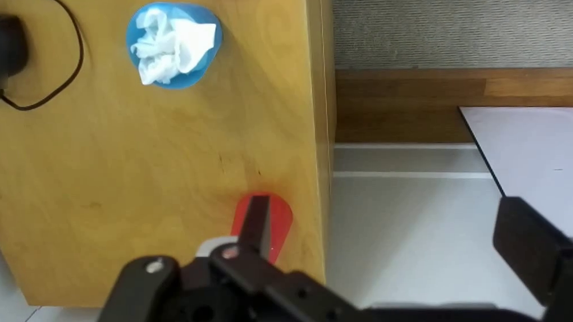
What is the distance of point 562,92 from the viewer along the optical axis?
116.5 cm

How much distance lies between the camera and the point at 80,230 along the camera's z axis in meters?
0.610

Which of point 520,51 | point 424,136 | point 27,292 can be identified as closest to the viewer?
point 27,292

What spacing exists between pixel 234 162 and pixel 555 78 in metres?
1.058

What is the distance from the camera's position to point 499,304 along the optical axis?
28.74 inches

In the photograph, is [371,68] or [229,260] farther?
[371,68]

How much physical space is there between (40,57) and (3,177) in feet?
0.651

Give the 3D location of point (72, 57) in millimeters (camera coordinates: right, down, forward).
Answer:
(-242, -117, 485)

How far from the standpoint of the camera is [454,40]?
114.4 centimetres

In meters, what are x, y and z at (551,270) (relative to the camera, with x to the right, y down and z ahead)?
(0.079, 0.033, 0.122)

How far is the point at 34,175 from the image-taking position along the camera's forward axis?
0.574 metres

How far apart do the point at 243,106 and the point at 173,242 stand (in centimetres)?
23.8

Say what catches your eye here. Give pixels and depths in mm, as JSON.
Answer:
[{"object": "pink cup", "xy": [282, 220], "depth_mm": 514}]

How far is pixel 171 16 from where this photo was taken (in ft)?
1.204

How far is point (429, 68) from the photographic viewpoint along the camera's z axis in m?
1.190

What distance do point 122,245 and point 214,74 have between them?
303mm

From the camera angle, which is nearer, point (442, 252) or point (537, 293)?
point (537, 293)

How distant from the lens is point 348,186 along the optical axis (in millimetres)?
1118
